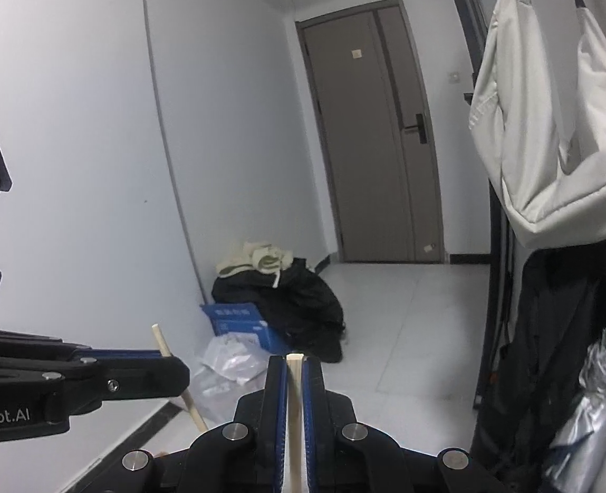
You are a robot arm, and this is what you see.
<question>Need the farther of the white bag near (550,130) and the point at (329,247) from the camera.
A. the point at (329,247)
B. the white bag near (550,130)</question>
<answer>A</answer>
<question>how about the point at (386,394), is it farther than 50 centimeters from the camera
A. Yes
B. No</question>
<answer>A</answer>
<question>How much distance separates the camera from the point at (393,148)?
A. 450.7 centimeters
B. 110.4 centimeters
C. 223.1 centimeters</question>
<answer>C</answer>
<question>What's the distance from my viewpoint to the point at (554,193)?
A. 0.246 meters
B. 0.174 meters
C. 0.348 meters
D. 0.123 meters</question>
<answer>A</answer>
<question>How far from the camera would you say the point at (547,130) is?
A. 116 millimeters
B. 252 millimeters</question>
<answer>B</answer>
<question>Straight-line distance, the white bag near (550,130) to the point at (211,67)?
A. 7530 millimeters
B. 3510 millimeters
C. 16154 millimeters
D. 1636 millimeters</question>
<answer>D</answer>
